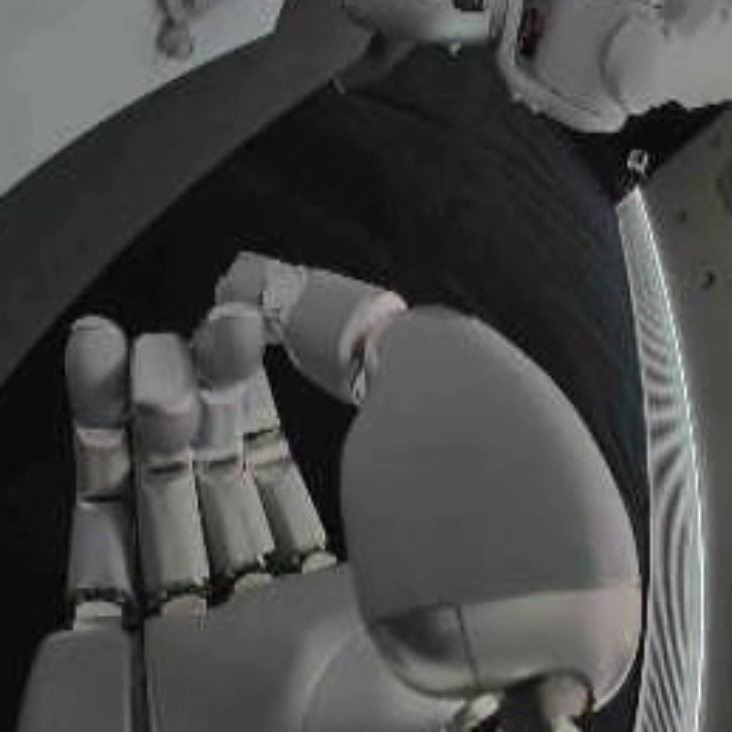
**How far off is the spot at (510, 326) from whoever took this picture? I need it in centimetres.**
114.4 cm.

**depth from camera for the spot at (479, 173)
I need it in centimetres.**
139.8 cm.

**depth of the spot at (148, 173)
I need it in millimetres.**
298 mm.

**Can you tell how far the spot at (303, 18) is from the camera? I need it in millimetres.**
368 mm.

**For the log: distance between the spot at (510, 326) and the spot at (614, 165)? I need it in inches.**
88.9 in.

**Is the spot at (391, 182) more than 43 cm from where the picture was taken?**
Yes.

